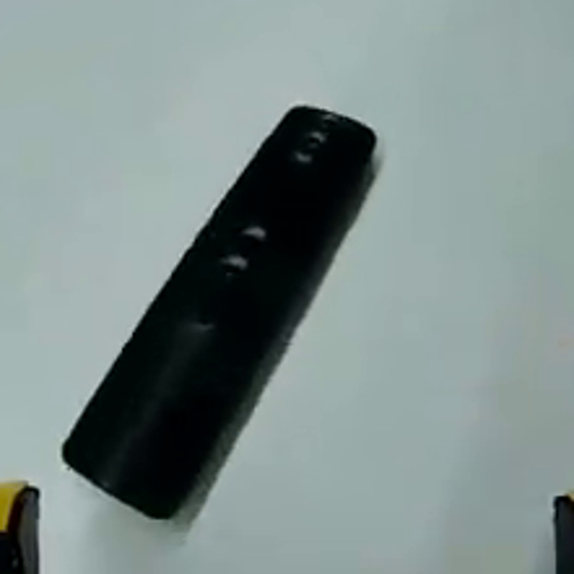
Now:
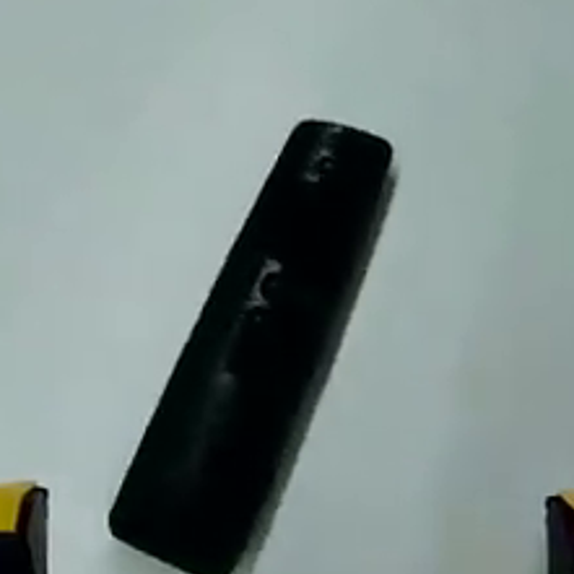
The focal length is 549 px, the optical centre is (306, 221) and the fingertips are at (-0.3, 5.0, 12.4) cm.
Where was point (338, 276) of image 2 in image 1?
[312, 246]
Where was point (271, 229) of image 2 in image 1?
[254, 199]
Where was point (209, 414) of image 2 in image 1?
[175, 359]
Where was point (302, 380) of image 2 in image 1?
[266, 337]
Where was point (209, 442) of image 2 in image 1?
[170, 385]
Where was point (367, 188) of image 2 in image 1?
[350, 170]
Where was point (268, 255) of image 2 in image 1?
[252, 222]
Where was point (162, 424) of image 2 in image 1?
[126, 365]
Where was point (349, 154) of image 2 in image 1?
[336, 139]
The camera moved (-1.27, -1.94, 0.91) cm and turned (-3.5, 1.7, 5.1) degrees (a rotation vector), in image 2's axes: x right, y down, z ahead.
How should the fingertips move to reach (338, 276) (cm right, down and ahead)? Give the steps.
Match in image 1: (312, 246)
Lens distortion: small
Corrected for the turn = (312, 246) rotated by (3.5, -1.7, -5.1) degrees = (296, 213)
Disparity in y = 213 - 276 = -63 px
Pixels from centre = 213 - 221 = -8 px
Depth = (focal length * move down - pixels from centre * move ahead) / disparity = (549 * (-1.94) - (-8) * 0.91) / (-63) = (-1065.06 - (-7.28)) / (-63) = -1057.78 / (-63) = 16.8 cm
Right of the camera = (x - centre x) * depth / focal length = (338 - 306) * 16.8 / 549 = 1.0 cm
Down from the camera = (y - centre y) * depth / focal length = (276 - 221) * 16.8 / 549 = 1.7 cm
From the fingertips = (right, down, depth) - fingertips = (1.0, 1.7, 16.8) - (-0.3, 5.0, 12.4) = (1.3, -3.3, 4.4) cm
If I closed now, would that point be between the fingertips? no
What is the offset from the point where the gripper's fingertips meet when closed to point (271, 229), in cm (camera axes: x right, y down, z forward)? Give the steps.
Match in image 1: (254, 199)
Lens distortion: small
Corrected for the turn = (254, 199) rotated by (3.5, -1.7, -5.1) degrees = (234, 171)
Disparity in y = 171 - 229 = -58 px
Pixels from centre = 171 - 221 = -50 px
Depth = (focal length * move down - pixels from centre * move ahead) / disparity = (549 * (-1.94) - (-50) * 0.91) / (-58) = (-1065.06 - (-45.5)) / (-58) = -1019.56 / (-58) = 17.6 cm
Right of the camera = (x - centre x) * depth / focal length = (271 - 306) * 17.6 / 549 = -1.1 cm
Down from the camera = (y - centre y) * depth / focal length = (229 - 221) * 17.6 / 549 = 0.3 cm
From the fingertips = (right, down, depth) - fingertips = (-1.1, 0.3, 17.6) - (-0.3, 5.0, 12.4) = (-0.8, -4.7, 5.2) cm
If I closed now, would that point be between the fingertips? no
